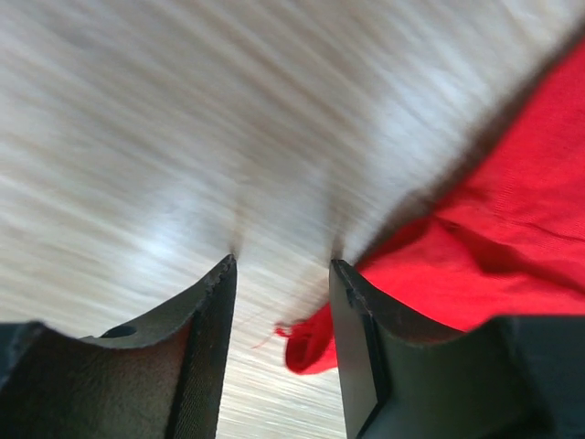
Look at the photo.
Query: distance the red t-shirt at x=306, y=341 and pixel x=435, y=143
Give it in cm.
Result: 11.7
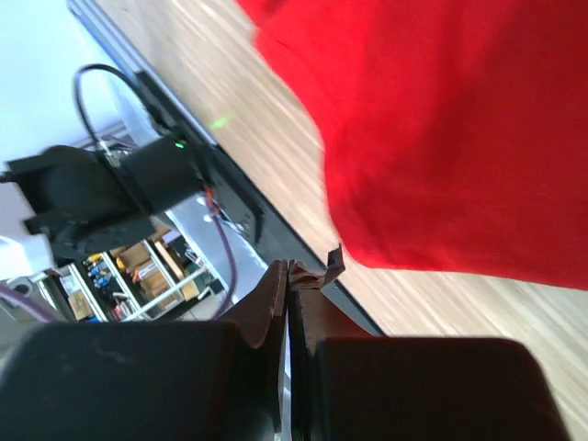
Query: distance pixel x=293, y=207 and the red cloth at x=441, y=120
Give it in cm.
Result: 14.4
